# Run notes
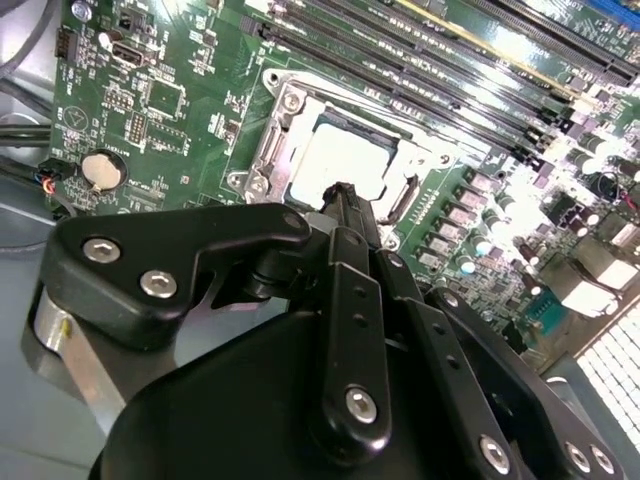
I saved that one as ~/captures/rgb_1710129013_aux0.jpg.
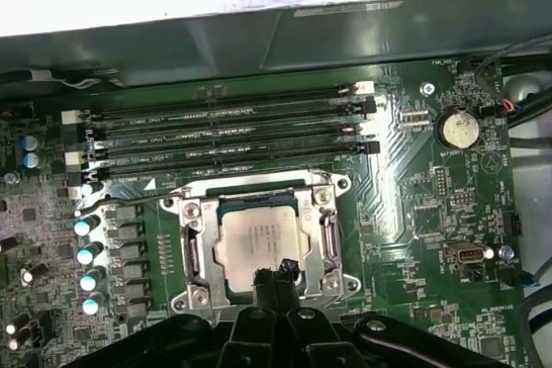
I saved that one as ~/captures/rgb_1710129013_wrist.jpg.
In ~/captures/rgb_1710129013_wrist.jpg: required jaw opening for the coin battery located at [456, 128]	2.4 cm
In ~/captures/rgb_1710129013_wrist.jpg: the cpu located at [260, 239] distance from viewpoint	21.0 cm
